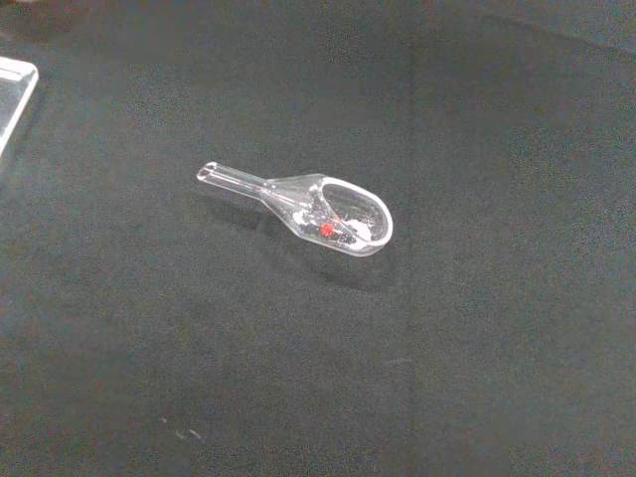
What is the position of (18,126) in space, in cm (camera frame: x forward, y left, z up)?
(32.4, 16.0, 6.0)

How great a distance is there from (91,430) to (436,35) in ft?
1.20

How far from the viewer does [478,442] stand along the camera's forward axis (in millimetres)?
289

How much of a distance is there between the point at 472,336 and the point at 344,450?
0.10m

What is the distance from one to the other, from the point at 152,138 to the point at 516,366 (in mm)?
233

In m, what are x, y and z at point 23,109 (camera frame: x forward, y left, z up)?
(0.332, 0.161, 0.070)

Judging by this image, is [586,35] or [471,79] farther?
[586,35]

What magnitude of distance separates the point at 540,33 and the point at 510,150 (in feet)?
0.49

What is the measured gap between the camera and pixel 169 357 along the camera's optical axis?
0.28 meters

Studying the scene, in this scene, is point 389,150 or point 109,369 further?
point 389,150

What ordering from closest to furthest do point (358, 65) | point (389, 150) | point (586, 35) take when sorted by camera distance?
point (389, 150)
point (358, 65)
point (586, 35)

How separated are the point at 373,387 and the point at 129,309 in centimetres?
12.0

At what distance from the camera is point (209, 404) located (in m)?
0.27

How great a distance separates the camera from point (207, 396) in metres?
0.27

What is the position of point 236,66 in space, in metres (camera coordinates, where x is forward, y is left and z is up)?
(0.391, 0.054, 0.112)

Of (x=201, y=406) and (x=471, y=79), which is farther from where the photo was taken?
(x=471, y=79)

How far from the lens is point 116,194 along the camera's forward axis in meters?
0.32

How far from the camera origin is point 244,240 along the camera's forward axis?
0.32 m

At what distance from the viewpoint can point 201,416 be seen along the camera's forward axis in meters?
0.26

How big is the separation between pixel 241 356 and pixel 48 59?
213 mm

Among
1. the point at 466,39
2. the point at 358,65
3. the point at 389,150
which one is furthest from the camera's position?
the point at 466,39

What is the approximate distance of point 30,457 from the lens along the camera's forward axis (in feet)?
0.79

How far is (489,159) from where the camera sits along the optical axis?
40.1 cm
